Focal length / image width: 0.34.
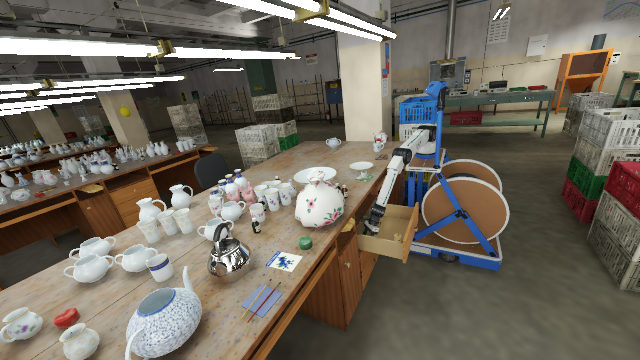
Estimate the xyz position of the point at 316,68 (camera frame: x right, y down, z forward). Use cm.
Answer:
(-13.7, -435.5, 931.4)

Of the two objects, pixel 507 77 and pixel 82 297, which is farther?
pixel 507 77

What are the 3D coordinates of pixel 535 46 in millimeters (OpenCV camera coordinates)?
(5535, -3429, 6125)

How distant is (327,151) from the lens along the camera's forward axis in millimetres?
2677

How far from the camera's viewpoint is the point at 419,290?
1.769 meters

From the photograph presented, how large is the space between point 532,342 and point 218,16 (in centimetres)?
968.6

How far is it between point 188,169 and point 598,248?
5053 millimetres

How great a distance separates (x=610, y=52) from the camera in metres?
5.271

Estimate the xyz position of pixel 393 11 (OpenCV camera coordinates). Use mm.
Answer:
(2283, -5234, 7407)

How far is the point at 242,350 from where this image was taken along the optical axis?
0.731m

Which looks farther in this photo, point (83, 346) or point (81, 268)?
point (81, 268)

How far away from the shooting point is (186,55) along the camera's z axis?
180.8 centimetres

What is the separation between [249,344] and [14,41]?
159.3cm

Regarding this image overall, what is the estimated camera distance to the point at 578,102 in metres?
4.287

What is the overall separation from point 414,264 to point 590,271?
1206mm

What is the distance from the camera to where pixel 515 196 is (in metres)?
2.788

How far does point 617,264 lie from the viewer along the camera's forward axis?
1.630 metres

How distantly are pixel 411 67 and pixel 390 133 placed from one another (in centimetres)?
586.0

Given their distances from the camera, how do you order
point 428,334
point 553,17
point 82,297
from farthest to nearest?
point 553,17 > point 428,334 > point 82,297

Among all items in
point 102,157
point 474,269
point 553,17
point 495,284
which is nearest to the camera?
point 495,284

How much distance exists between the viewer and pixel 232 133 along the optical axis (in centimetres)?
990.7

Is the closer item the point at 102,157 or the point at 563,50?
the point at 102,157

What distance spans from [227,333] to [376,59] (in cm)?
268.9
